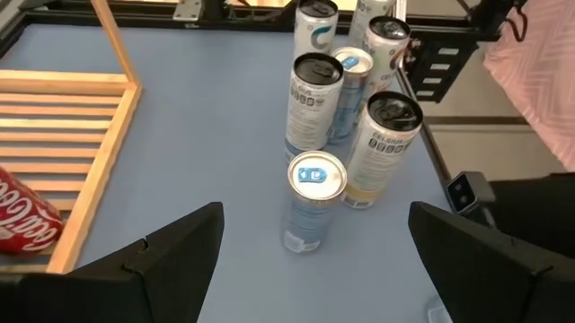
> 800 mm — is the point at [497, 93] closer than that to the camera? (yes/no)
no
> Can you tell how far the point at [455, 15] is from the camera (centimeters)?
72.1 cm
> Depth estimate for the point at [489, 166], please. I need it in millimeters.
1509 mm
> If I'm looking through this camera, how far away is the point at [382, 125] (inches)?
10.6 in
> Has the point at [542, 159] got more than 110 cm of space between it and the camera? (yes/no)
yes
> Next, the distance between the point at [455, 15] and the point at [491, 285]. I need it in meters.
0.849 m
